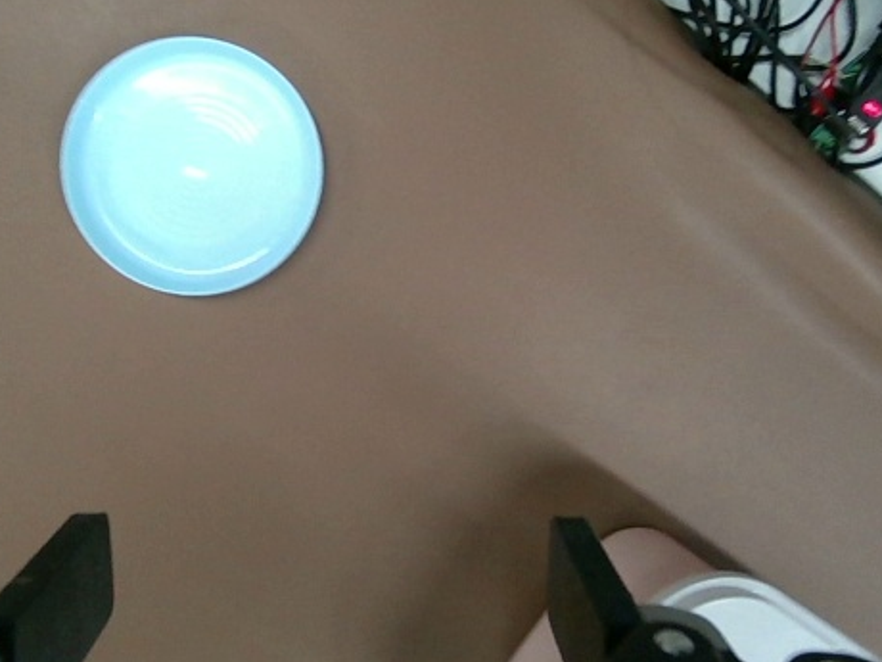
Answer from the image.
Teleop question: on the wrist feed, do I drive up or down to aim at the light blue plate at pixel (192, 152)?
Answer:
Up.
Tell me which way, left or right, the TCP should go for the light blue plate at pixel (192, 152).
Answer:
Left.
Give the depth of the light blue plate at pixel (192, 152) relative to the camera. A rough figure will do. Spell it out.
Answer:
Twenty-two inches.
